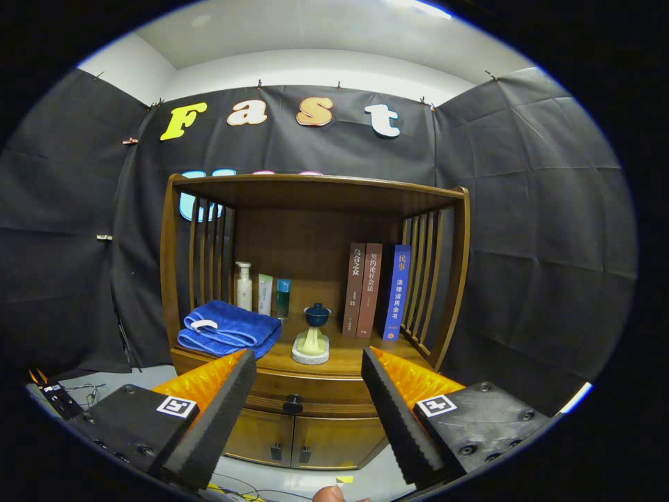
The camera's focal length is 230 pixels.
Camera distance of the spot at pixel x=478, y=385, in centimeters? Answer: Approximately 6.6 cm.
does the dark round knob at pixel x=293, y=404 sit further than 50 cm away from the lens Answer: no
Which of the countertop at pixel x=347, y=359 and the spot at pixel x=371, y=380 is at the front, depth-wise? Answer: The spot at pixel x=371, y=380 is closest.
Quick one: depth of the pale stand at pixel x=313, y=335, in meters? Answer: The pale stand at pixel x=313, y=335 sits about 0.421 m away.
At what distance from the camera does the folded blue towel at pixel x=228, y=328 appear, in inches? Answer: The folded blue towel at pixel x=228, y=328 sits about 15.4 in away.
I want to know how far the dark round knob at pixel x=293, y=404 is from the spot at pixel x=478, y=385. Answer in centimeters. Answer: ~35.5 cm
